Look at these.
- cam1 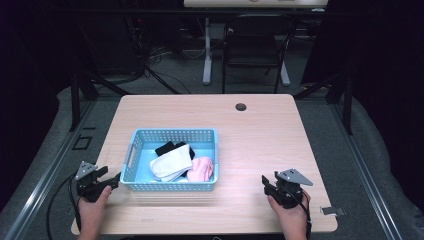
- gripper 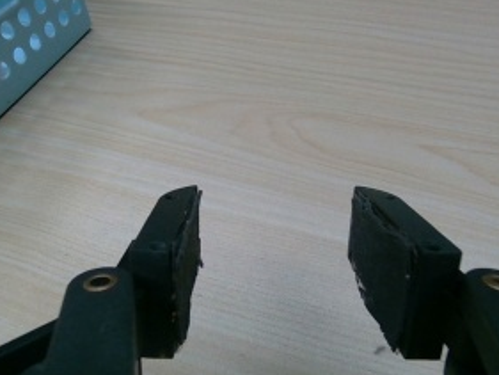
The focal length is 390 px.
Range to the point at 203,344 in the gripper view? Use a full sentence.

Relative to the camera, the point at 203,344 in the gripper view sits at a depth of 14.2 centimeters.

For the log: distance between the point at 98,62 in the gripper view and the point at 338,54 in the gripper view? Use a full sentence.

A straight line from the point at 98,62 in the gripper view to the point at 338,54 in the gripper view would be 16.1 centimeters long.

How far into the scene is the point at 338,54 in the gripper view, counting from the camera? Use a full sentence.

The range from the camera to the point at 338,54 in the gripper view is 26.0 centimeters.

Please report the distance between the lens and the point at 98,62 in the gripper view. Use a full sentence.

From where the picture was taken, the point at 98,62 in the gripper view is about 25.6 centimeters away.

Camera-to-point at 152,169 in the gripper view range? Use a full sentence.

The point at 152,169 in the gripper view has a depth from the camera of 19.7 centimeters.

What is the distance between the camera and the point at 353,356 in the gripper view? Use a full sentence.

The distance from the camera to the point at 353,356 in the gripper view is 14.0 centimeters.

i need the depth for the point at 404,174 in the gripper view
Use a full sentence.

Looking through the camera, the point at 404,174 in the gripper view is about 19.4 centimeters away.

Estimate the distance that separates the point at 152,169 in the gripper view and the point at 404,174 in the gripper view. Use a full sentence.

distance from the point at 152,169 in the gripper view to the point at 404,174 in the gripper view is roughly 12.7 centimeters

